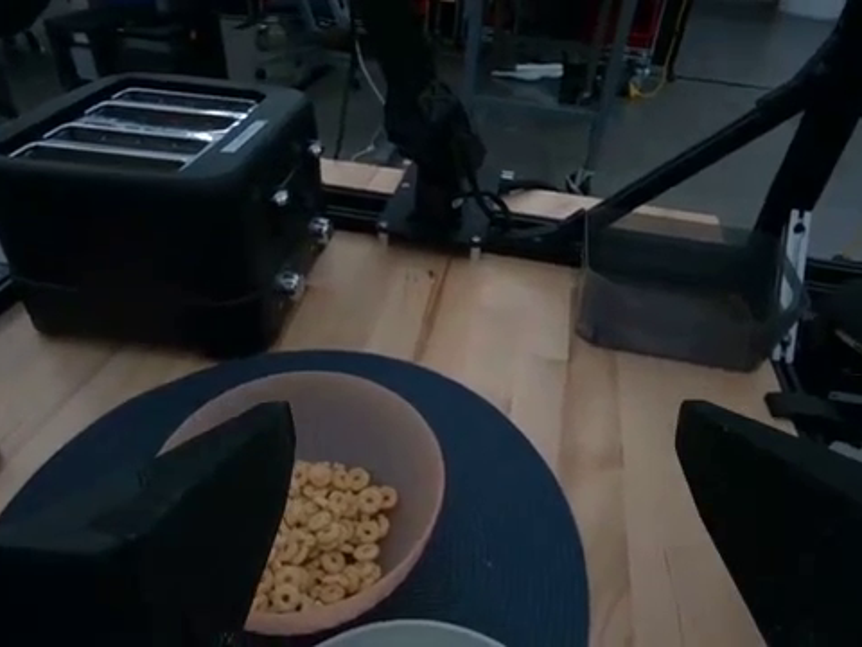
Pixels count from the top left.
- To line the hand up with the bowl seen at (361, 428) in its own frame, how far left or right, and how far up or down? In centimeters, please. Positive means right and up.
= -7.1, -15.6
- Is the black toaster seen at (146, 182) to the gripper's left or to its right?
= left
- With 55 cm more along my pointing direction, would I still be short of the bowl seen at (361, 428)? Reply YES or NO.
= NO
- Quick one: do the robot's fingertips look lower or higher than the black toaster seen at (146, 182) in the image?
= lower
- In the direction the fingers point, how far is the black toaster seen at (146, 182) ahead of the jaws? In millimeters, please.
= 334
